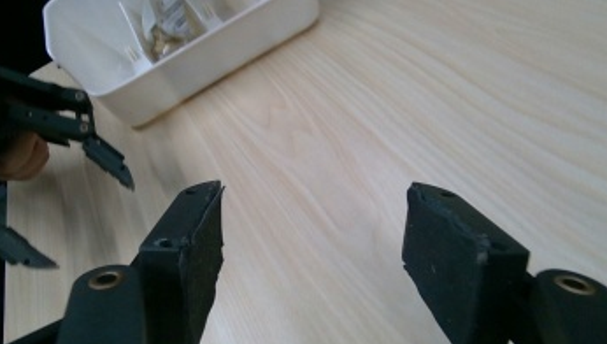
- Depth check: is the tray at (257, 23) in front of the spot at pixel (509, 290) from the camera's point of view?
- no
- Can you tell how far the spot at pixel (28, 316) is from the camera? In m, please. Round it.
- ~0.25 m
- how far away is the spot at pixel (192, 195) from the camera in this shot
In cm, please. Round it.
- ~9 cm
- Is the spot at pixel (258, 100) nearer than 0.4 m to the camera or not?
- yes
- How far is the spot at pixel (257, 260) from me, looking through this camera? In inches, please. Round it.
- ~9 in
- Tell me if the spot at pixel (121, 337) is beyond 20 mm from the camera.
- yes
